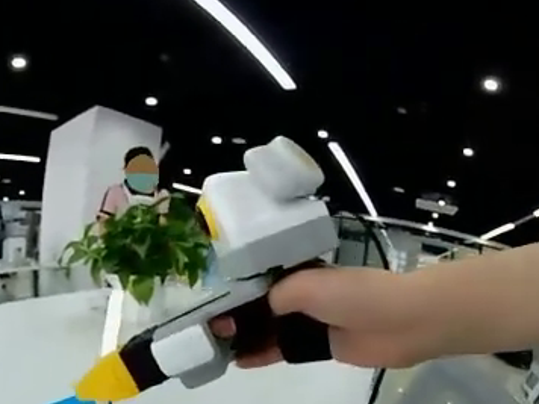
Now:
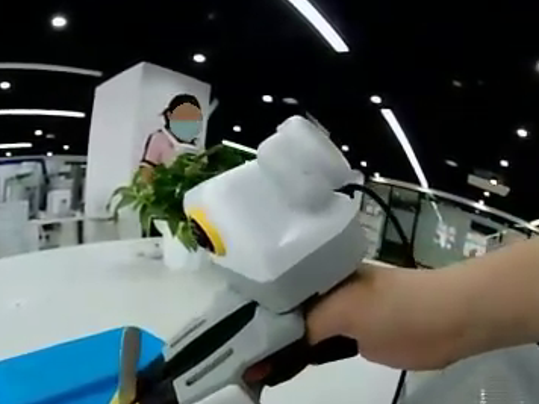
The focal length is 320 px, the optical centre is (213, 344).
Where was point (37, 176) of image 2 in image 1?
out of view
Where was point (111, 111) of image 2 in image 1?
[66, 156]
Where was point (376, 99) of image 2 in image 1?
[323, 133]
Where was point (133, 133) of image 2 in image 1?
[87, 179]
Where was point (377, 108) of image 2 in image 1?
[324, 142]
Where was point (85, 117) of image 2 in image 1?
[40, 162]
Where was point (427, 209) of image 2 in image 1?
[377, 237]
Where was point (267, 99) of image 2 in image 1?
[216, 140]
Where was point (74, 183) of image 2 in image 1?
[29, 230]
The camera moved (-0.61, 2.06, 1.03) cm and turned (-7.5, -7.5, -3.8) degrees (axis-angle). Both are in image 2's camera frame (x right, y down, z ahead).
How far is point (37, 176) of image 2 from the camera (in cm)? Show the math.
In image 1: out of view, so can't triangulate
Depth ≈ 385.0 cm
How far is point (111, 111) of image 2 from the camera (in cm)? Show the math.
In image 1: (66, 156)
Lens distortion: too large to triangulate
Depth ≈ 256.2 cm
